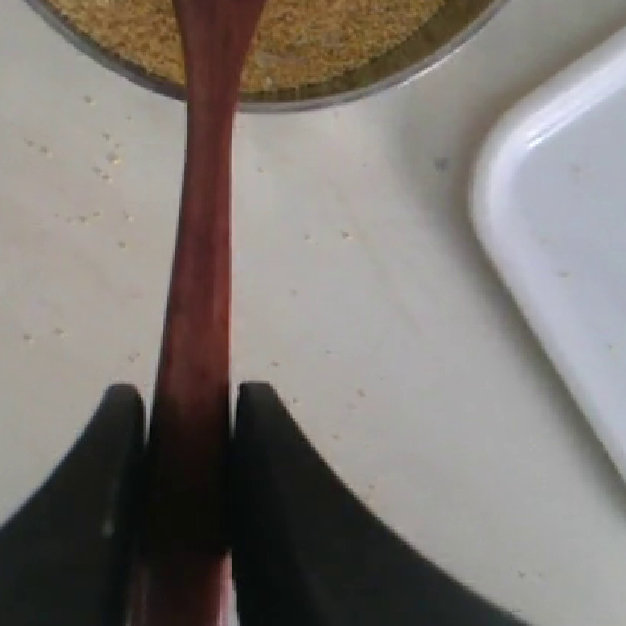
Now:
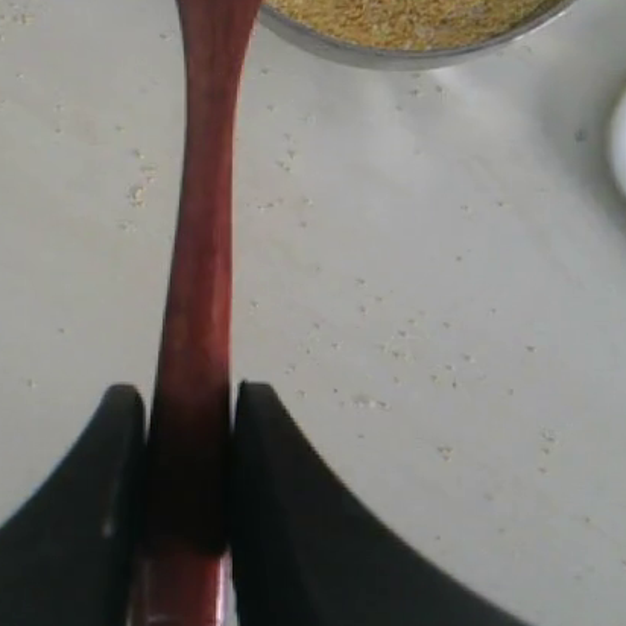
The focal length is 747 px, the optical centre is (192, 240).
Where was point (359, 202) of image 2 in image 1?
hidden
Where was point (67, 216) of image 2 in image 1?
out of view
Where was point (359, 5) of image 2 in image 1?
hidden
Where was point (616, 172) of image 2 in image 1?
[471, 212]
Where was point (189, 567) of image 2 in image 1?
moved
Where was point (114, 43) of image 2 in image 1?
out of view
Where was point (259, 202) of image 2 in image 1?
[67, 215]
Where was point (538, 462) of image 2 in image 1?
hidden
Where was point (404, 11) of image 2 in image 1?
hidden
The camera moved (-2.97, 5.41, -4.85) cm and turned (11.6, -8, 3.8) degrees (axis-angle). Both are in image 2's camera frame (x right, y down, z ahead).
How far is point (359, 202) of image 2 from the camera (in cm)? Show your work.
In image 1: hidden, so can't triangulate
Depth by eye ≈ 27.6 cm
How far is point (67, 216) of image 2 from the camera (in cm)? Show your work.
In image 1: out of view, so can't triangulate
Depth by eye ≈ 28.0 cm
